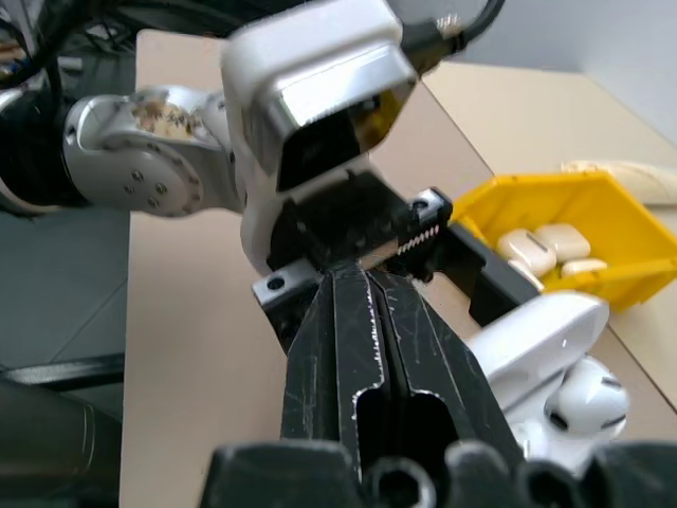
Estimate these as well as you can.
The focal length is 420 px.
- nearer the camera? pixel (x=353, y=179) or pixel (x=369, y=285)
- pixel (x=369, y=285)
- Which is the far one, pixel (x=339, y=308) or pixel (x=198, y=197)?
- pixel (x=198, y=197)
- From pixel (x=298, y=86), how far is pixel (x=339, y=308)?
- approximately 57 millimetres
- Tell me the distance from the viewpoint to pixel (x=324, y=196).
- approximately 159 millimetres
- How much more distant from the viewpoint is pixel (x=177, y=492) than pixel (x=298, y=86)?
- approximately 119 millimetres
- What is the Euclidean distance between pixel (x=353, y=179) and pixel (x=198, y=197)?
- approximately 90 millimetres
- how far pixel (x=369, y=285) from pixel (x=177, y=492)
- approximately 205 millimetres
